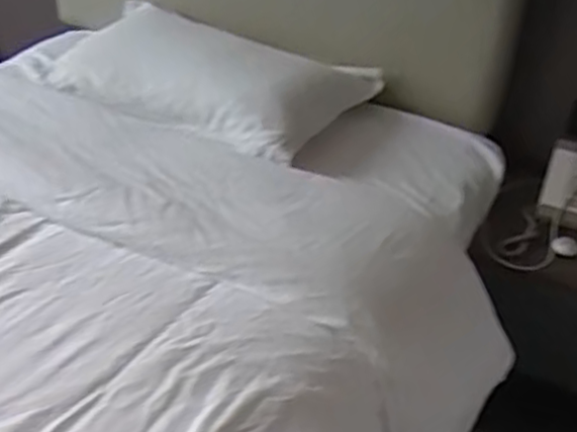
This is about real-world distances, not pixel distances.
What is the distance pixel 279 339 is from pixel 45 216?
0.508 metres

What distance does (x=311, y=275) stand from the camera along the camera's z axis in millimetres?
1205

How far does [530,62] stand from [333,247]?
2.734 feet

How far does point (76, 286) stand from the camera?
1212 mm

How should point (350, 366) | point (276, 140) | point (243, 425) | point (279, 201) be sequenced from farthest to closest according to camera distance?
point (276, 140), point (279, 201), point (350, 366), point (243, 425)

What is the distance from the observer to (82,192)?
1.342 meters

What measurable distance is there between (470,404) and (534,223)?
0.499 metres

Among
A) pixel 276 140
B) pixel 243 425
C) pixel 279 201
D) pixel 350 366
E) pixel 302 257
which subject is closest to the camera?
pixel 243 425

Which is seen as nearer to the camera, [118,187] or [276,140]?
[118,187]

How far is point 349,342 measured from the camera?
112.8 cm

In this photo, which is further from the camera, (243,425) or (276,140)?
(276,140)

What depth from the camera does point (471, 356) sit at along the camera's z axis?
1.319 m

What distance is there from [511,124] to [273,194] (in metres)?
0.730

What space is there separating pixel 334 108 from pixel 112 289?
0.797 m

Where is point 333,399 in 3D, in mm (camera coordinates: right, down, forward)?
(65, 260, 1038)

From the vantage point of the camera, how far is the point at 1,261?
1230mm

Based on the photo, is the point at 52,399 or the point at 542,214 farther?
the point at 542,214

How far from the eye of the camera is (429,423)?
3.934ft

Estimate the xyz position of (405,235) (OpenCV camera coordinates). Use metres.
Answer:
(0.221, 0.036, 1.378)

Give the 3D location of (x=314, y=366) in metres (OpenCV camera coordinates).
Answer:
(0.039, 0.224, 1.086)

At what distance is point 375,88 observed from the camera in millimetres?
1855

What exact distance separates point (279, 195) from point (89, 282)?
0.382 m

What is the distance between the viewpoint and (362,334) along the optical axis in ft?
3.750
